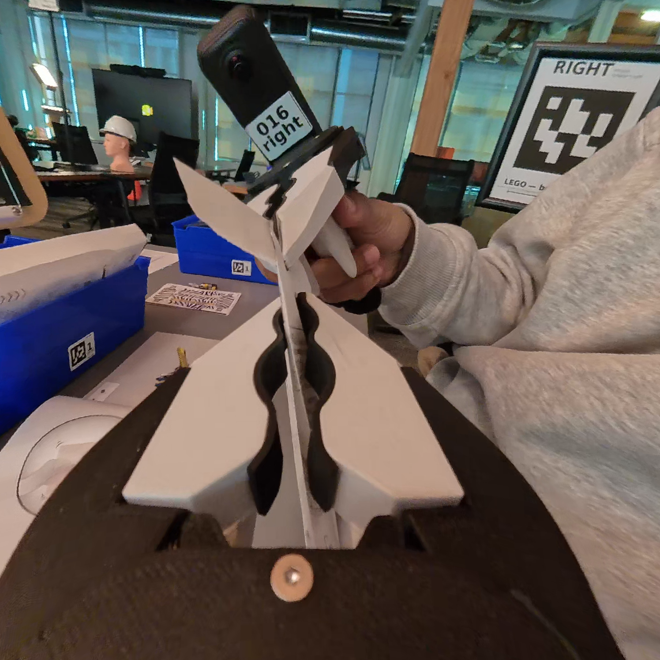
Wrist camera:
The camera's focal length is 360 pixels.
Prompt: Depth of the surface at <401, 544> from the viewer? Reply in plain English.
Response: I'd estimate 59 mm.

Prompt: Is the surface at <119, 392> more remote from the camera than the surface at <54, 9>?
Response: No

Prompt: the surface at <415, 38> vs the surface at <246, 175>, which is further away
Reply in plain English.
Response: Probably the surface at <415, 38>.

Prompt: Where along the depth axis is the surface at <240, 118>, counting from the camera? Reply in plain English.
Response: Looks like 239 mm.

Prompt: Has the surface at <498, 176> got more than 2000 mm of space between it and the camera?
Response: No

